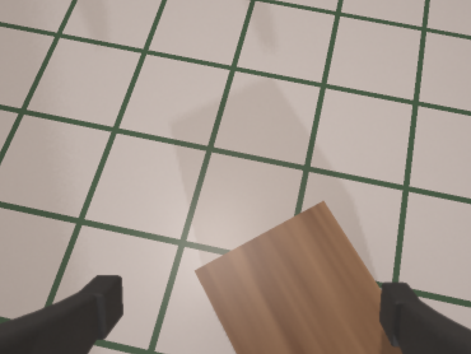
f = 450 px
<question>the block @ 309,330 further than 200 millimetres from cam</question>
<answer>Nope</answer>
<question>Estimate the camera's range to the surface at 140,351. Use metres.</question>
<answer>0.198 metres</answer>
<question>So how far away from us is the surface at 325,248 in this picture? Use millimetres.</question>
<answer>171 millimetres</answer>
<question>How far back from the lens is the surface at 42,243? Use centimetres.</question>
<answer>22.0 centimetres</answer>
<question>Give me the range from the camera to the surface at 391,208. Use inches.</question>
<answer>8.5 inches</answer>
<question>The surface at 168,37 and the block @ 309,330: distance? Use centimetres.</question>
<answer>18.2 centimetres</answer>
